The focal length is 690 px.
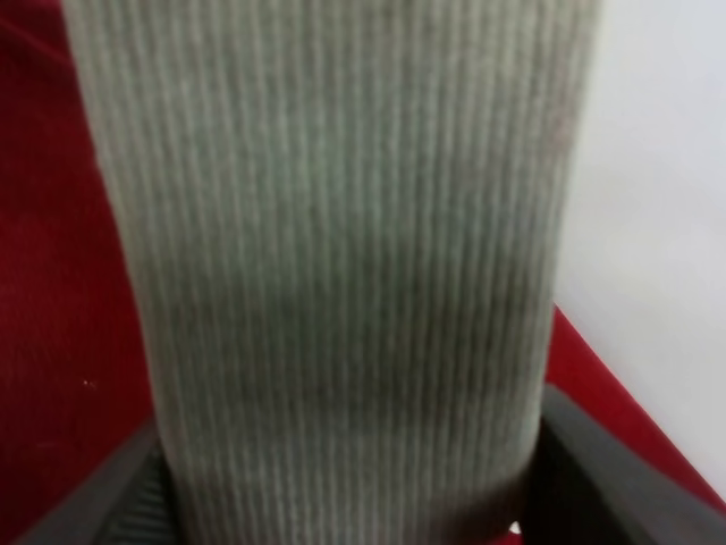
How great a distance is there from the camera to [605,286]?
425mm

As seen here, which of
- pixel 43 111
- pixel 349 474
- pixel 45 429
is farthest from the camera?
pixel 43 111

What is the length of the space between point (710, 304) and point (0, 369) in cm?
36.7

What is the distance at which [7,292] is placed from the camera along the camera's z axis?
28.2 centimetres

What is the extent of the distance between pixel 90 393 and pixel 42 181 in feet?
0.369

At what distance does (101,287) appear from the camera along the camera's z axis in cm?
30.4

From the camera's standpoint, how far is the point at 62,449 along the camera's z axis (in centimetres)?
25.4

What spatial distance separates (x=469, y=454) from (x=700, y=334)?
0.368m

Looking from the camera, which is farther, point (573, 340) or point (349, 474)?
point (573, 340)

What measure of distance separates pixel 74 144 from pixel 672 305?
0.342 meters

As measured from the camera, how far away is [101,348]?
0.940 feet

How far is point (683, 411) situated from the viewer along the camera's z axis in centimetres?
41.8

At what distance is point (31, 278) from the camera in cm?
29.1

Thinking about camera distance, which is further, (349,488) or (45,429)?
(45,429)

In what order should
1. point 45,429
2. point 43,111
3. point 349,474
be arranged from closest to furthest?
point 349,474
point 45,429
point 43,111

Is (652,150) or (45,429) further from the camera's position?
(652,150)

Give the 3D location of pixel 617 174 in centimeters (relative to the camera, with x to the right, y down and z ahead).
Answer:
(14.7, -6.7, 41.6)

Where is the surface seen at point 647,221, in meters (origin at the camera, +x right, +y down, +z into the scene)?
(0.164, -0.038, 0.414)

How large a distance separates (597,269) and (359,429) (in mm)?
366

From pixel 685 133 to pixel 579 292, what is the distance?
10.9 cm

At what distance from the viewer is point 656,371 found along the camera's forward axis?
420mm

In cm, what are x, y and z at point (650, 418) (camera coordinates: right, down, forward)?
(16.9, 7.9, 42.4)

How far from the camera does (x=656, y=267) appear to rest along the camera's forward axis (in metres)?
0.415
